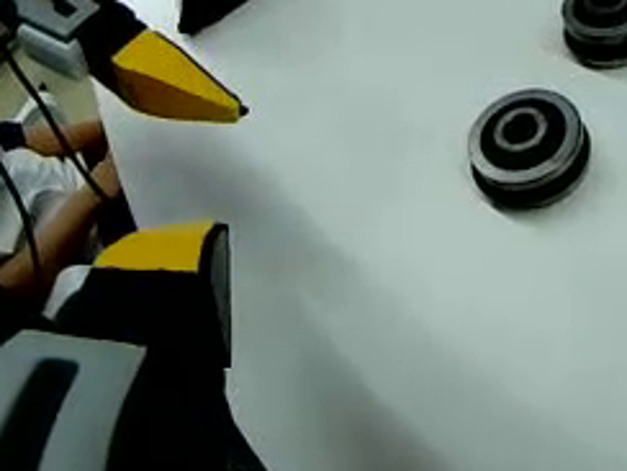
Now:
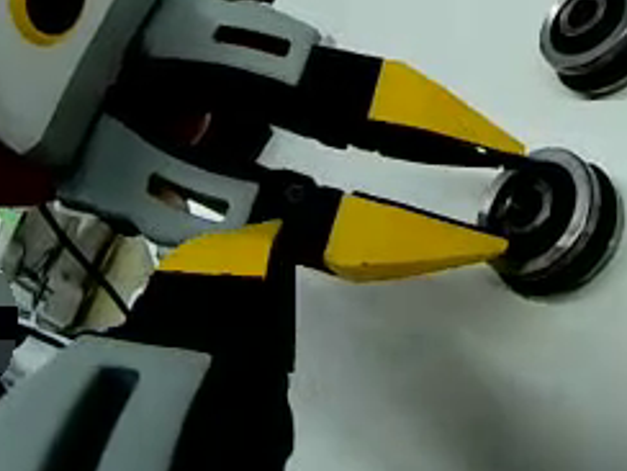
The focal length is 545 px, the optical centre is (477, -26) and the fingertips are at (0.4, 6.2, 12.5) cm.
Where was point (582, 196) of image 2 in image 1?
[568, 140]
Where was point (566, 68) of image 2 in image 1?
[577, 34]
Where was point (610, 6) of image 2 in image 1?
out of view
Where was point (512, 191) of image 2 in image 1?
[514, 113]
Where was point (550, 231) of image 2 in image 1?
[532, 156]
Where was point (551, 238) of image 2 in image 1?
[530, 162]
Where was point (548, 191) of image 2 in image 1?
[544, 125]
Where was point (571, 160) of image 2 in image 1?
[569, 109]
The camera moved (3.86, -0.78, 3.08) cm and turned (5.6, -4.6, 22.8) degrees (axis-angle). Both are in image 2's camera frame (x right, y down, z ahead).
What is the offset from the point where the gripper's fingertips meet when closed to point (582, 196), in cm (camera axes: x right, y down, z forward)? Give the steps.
Same point in image 1: (568, 140)
Lens distortion: large, but it has little effect on this depth
With the camera's turn undone = (568, 140) rotated by (-5.6, 4.6, -22.8) degrees = (688, 143)
Disparity in x = 688 - 582 = 106 px
Pixels from centre = 688 - 477 = 211 px
Depth = (focal length * move right - pixels from centre * move ahead) / disparity = (545 * 3.86 - 211 * 3.08) / 106 = (2103.7 - 649.88) / 106 = 1453.82 / 106 = 13.7 cm
Right of the camera: about 2.8 cm
Down from the camera: about 6.0 cm
Offset = (right, down, depth) - fingertips = (2.8, 6.0, 13.7) - (0.4, 6.2, 12.5) = (2.4, -0.2, 1.2) cm
Between the fingers? maybe
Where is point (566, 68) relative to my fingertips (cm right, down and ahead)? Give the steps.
Same point in image 1: (577, 34)
Lens distortion: small
With the camera's turn undone = (577, 34) rotated by (-5.6, 4.6, -22.8) degrees = (650, 35)
Disparity in x = 650 - 566 = 84 px
Pixels from centre = 650 - 477 = 173 px
Depth = (focal length * move right - pixels from centre * move ahead) / disparity = (545 * 3.86 - 173 * 3.08) / 84 = (2103.7 - 532.84) / 84 = 1570.86 / 84 = 18.7 cm
Right of the camera = (x - centre x) * depth / focal length = (566 - 477) * 18.7 / 545 = 3.1 cm
Down from the camera = (y - centre y) * depth / focal length = (68 - (-26)) * 18.7 / 545 = 3.2 cm
Offset = (right, down, depth) - fingertips = (3.1, 3.2, 18.7) - (0.4, 6.2, 12.5) = (2.7, -3.0, 6.2) cm
Between the fingers? no
